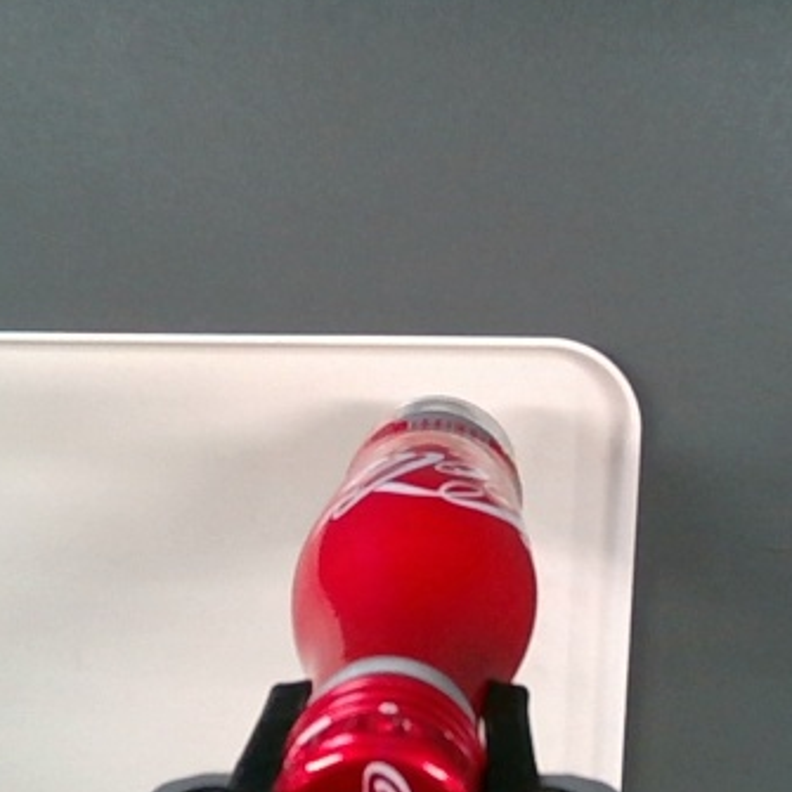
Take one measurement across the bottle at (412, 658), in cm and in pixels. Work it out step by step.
True size ≈ 4.1 cm
Opposite edges: (296, 647), (517, 669)
Apparent size = sqrt((517 - 296)^2 + (669 - 647)^2) = 222 px
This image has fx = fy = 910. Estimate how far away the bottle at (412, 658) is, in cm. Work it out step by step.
Depth = focal length * true size / apparent size = 910 * 4.1 / 222 = 16.8 cm
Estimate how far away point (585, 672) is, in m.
0.375
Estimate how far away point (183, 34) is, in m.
0.328
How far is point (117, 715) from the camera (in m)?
0.390
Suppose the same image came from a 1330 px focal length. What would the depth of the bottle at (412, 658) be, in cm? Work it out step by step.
Depth = focal length * true size / apparent size = 1330 * 4.1 / 222 = 24.6 cm
